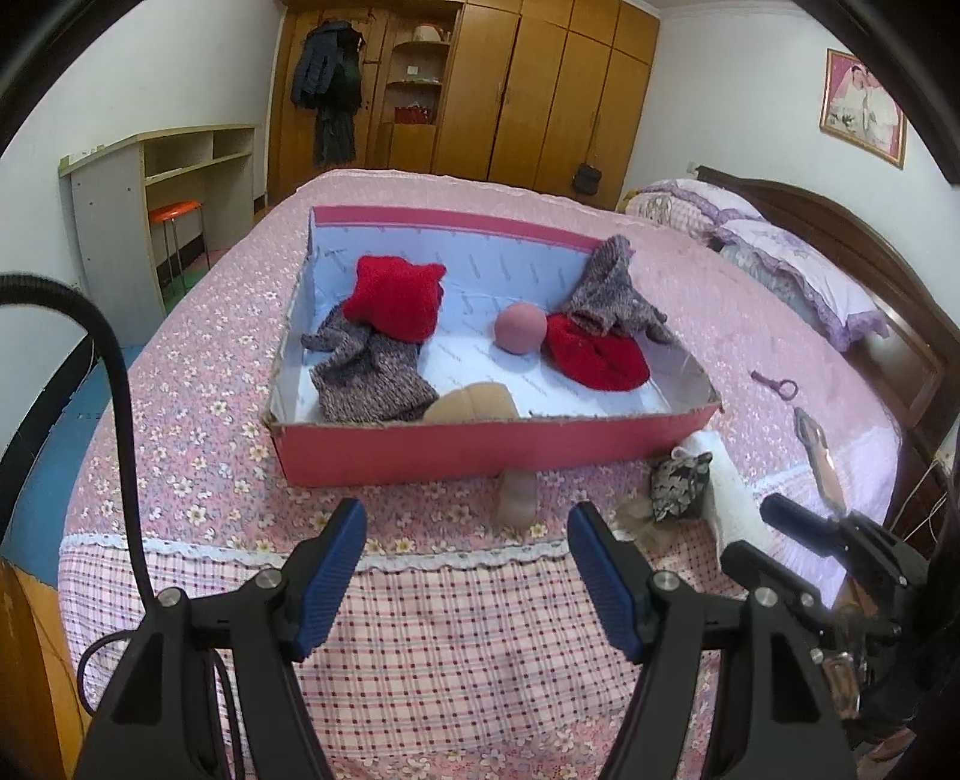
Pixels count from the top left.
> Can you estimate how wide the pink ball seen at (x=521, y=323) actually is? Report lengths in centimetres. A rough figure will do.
approx. 4 cm
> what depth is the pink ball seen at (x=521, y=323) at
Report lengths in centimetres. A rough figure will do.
approx. 25 cm
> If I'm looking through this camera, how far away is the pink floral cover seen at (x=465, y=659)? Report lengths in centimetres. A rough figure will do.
approx. 14 cm
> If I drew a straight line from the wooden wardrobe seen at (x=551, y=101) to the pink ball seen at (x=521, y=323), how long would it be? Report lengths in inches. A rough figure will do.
approx. 112 in
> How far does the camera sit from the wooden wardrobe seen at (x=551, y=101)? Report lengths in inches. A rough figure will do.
approx. 76 in
